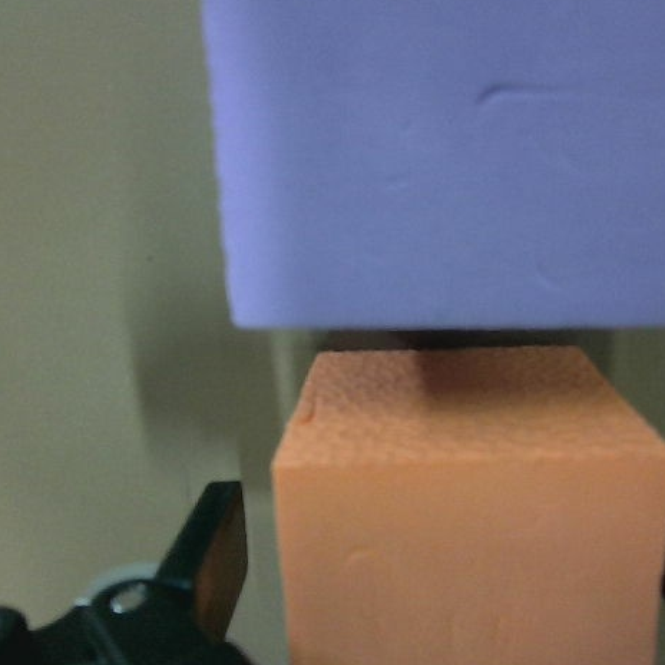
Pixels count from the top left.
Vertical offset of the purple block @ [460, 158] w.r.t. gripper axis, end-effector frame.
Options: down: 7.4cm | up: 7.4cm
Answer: up: 7.4cm
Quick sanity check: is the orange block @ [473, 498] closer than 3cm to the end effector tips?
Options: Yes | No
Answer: No
